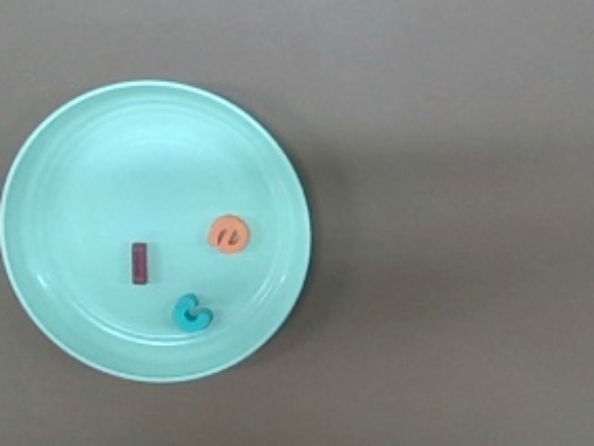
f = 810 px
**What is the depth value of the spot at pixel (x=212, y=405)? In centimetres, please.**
It's about 57.0 centimetres away.

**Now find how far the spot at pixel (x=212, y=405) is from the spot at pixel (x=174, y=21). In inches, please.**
My estimate is 10.3 inches.

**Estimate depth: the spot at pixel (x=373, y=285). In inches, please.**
I'd say 21.6 inches.

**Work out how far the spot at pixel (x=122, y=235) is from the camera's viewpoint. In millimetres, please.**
It's about 537 millimetres away.

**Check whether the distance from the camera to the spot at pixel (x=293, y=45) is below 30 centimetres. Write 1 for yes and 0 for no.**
0

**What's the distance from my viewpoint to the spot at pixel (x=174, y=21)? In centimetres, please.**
Somewhere near 50.9 centimetres.

